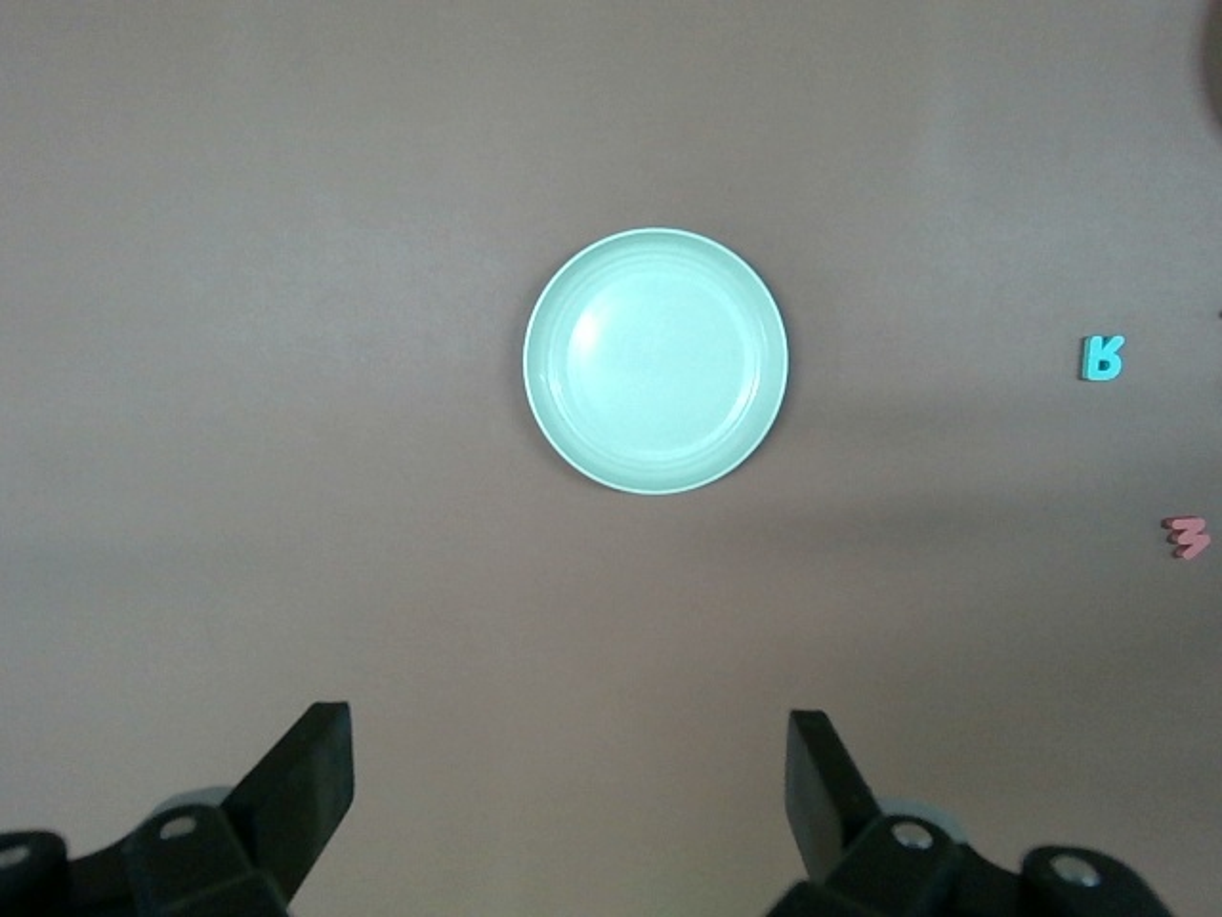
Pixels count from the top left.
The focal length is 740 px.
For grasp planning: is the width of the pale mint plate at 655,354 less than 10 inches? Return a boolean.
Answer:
True
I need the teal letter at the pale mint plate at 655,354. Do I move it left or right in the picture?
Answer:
Left.
